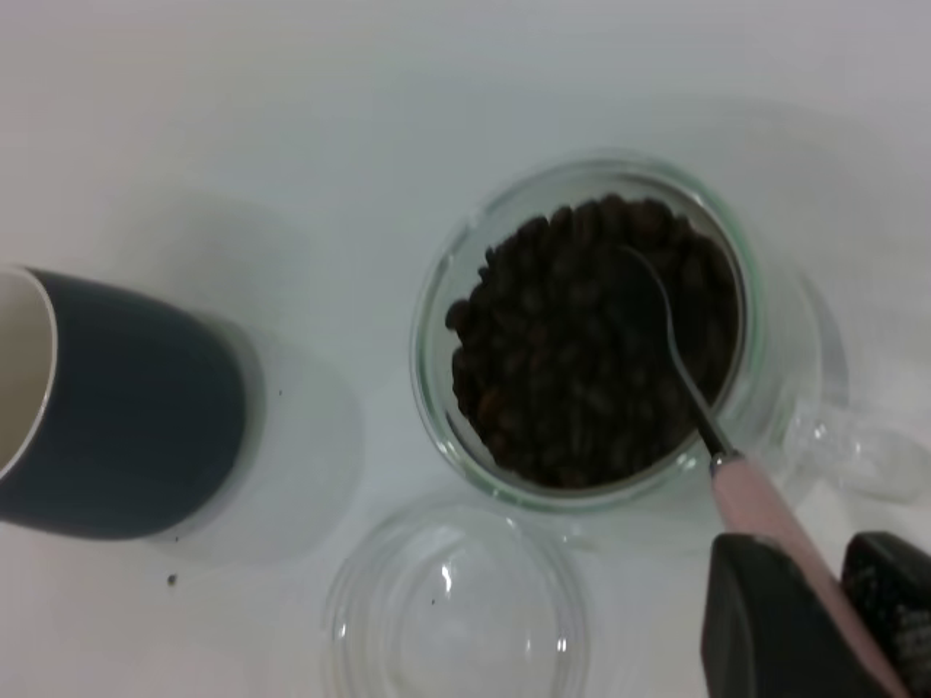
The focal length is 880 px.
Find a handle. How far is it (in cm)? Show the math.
Position in the image: (867, 458)
Edge pixels: (842, 487), (870, 423)
Size in the image = sqrt((870 - 842)**2 + (487 - 423)**2) = 70 px
Real size ~ 1.9 cm
Depth = focal length * real size / size in the image = 880 * 1.9 / 70 = 23.9 cm
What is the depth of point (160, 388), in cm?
30.5
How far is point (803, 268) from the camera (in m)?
0.26
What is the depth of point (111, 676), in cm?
34.7
